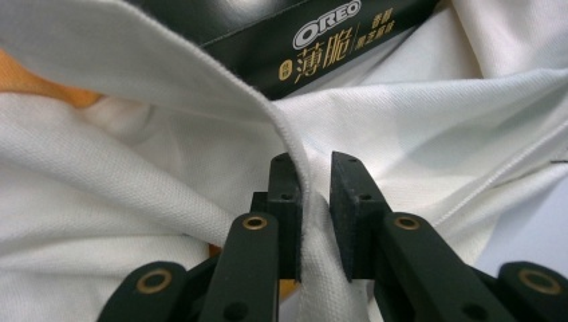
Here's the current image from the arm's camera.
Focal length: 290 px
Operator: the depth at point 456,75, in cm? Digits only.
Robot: 16.4
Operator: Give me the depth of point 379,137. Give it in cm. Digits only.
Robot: 11.4
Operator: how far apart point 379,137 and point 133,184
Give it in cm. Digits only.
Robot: 8.9
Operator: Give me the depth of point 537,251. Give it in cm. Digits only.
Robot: 11.7
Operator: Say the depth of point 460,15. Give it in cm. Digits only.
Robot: 16.8
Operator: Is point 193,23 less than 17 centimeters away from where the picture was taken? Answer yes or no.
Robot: yes
